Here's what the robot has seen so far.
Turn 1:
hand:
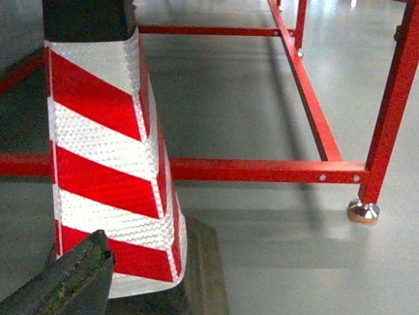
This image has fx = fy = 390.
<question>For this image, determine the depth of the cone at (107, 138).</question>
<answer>Approx. 20.8 inches</answer>
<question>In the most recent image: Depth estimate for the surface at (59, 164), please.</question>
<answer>Approx. 21.3 inches</answer>
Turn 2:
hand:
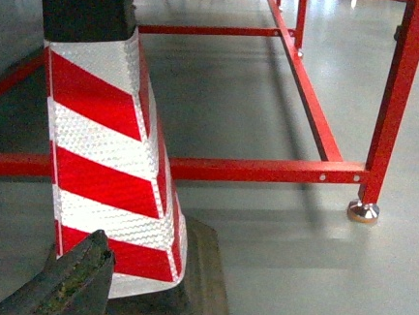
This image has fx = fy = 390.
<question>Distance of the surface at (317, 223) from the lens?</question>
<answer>Approx. 36.4 inches</answer>
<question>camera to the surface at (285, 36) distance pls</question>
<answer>Approx. 71.0 inches</answer>
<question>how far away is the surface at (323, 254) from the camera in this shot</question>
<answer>Approx. 33.4 inches</answer>
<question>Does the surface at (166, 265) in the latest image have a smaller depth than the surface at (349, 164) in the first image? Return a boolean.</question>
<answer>True</answer>
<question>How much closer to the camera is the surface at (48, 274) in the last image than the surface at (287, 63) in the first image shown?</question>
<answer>71.7 inches</answer>
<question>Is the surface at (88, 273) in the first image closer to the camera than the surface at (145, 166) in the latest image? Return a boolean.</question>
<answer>True</answer>
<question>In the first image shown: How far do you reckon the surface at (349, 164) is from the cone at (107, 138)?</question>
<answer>Approx. 23.2 inches</answer>
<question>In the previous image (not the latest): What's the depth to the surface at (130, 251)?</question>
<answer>Approx. 24.0 inches</answer>
